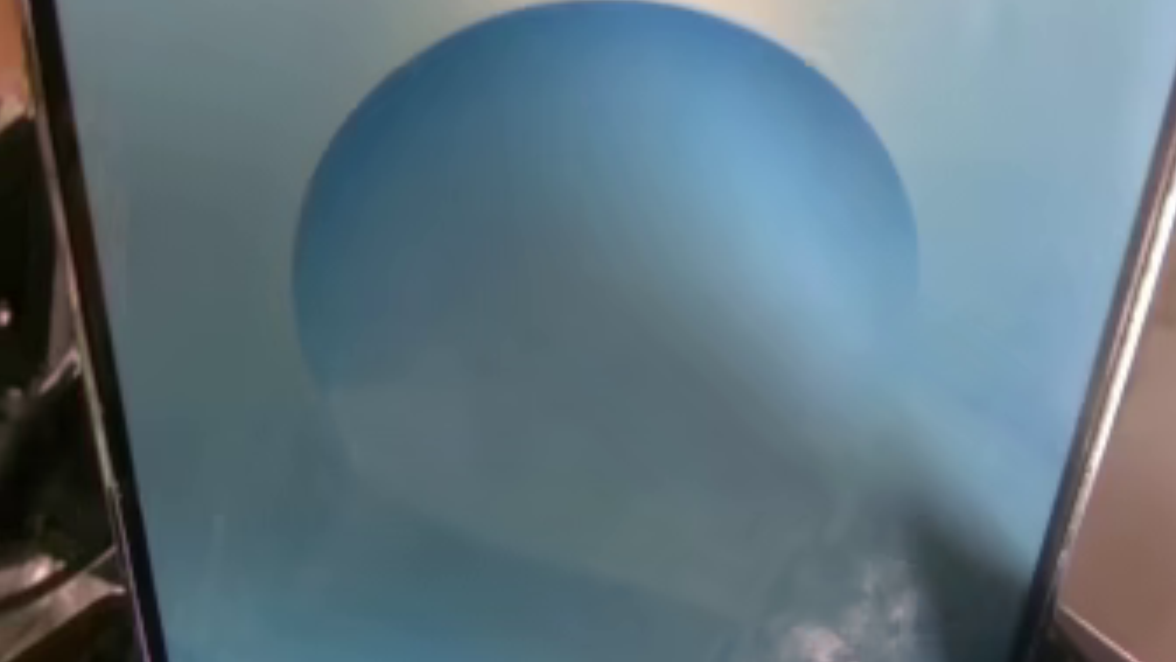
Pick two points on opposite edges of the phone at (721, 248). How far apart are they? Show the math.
Physical size ≈ 7.0 cm
Opposite edges: (71, 248), (1156, 248)
Size in pixels = 1156 - 71 = 1085 px
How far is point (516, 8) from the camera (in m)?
0.066
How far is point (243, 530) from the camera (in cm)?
8.0
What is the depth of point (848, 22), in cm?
6.6
